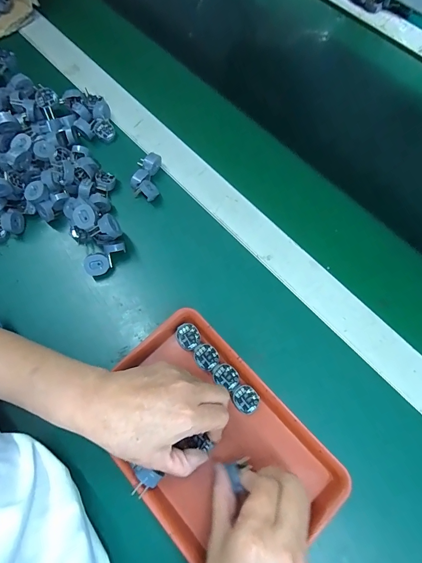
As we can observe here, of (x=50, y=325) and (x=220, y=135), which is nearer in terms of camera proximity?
(x=50, y=325)

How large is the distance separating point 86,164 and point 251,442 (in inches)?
14.85

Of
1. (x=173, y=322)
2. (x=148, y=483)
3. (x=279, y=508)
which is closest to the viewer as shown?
(x=279, y=508)

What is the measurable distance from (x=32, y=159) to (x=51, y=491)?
1.205ft

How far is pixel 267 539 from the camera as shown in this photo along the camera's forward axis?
0.794 ft

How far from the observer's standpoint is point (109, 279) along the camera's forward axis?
15.61 inches

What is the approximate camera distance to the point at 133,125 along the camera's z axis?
1.493 feet

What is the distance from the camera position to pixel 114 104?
1.531 ft

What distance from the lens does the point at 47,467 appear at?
0.296m

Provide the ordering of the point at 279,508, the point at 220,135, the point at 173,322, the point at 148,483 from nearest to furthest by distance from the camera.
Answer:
the point at 279,508 → the point at 148,483 → the point at 173,322 → the point at 220,135

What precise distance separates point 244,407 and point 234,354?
0.055 meters

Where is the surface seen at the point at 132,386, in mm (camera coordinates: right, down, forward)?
(-69, 91, 284)

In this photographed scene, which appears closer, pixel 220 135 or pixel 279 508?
pixel 279 508

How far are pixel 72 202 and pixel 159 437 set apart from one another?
11.46 inches

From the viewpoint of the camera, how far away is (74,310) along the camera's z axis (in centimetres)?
37.9

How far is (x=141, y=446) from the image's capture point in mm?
268

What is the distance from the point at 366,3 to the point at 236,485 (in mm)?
764

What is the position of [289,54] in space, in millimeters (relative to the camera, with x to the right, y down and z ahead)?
(190, -554, 772)

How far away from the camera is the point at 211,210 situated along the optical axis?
0.424 meters

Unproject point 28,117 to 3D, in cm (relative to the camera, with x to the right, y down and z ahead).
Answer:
(-24.7, -22.1, 41.7)

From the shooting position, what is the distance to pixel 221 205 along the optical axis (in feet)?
1.400

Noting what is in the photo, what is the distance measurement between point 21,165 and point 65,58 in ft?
0.805
